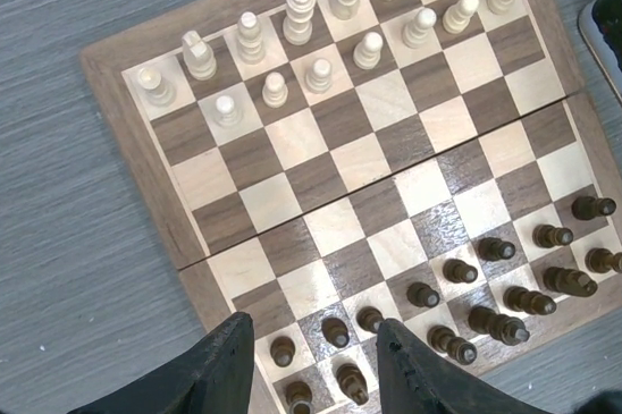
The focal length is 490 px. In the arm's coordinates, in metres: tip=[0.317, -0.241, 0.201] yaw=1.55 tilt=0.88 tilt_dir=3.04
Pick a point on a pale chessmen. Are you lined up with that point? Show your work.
Pale chessmen: pixel (369, 45)
Going straight down, the gripper lands at: (290, 296)
Error right in the picture ≈ 0.043 m
Error up in the picture ≈ 0.144 m
Picture right, in the arm's axes = (cos(yaw), sin(yaw)) = (cos(1.55), sin(1.55)) = (0.021, 1.000)
Picture up, in the arm's axes = (-sin(yaw), cos(yaw)) = (-1.000, 0.021)
Move = error right · picture right + error up · picture up = 0.043 · (0.021, 1.000) + 0.144 · (-1.000, 0.021) = (-0.143, 0.046) m
Target = tip + move = (0.317, -0.241) + (-0.143, 0.046) = (0.174, -0.195) m
Length of the move = √((-0.143)² + 0.046²) = 0.150 m
Lined up (within 0.02 m)? 0.150 ≥ 0.02, so no
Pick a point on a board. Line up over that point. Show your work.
Board: pixel (319, 202)
Going straight down, the gripper lands at: (290, 296)
Error right in the picture ≈ 0.018 m
Error up in the picture ≈ 0.058 m
Picture right, in the arm's axes = (cos(yaw), sin(yaw)) = (cos(1.55), sin(1.55)) = (0.021, 1.000)
Picture up, in the arm's axes = (-sin(yaw), cos(yaw)) = (-1.000, 0.021)
Move = error right · picture right + error up · picture up = 0.018 · (0.021, 1.000) + 0.058 · (-1.000, 0.021) = (-0.058, 0.019) m
Target = tip + move = (0.317, -0.241) + (-0.058, 0.019) = (0.259, -0.222) m
Length of the move = √((-0.058)² + 0.019²) = 0.061 m
Lined up to begin with (within 0.02 m)? 0.061 ≥ 0.02, so no
